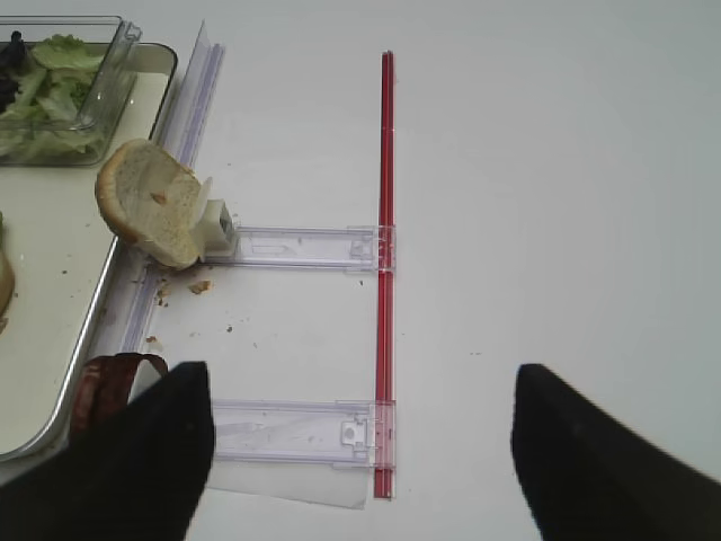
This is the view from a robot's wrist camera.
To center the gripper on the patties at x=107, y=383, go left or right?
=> left
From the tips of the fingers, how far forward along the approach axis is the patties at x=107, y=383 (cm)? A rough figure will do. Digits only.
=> 14
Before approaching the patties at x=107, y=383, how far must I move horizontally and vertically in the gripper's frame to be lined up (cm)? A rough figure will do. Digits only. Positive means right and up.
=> (-13, -9)
